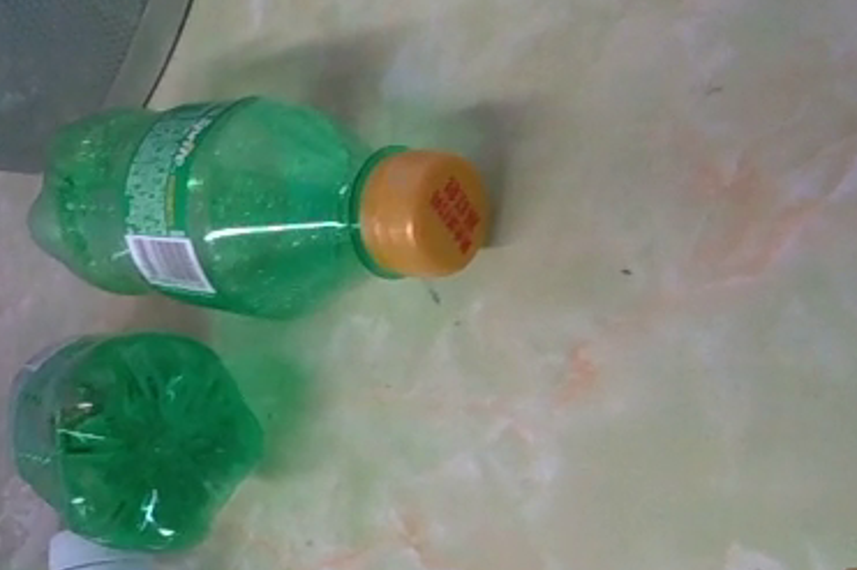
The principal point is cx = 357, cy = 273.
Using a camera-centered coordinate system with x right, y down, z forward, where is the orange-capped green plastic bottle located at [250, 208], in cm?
[-2.7, -1.6, 22.4]
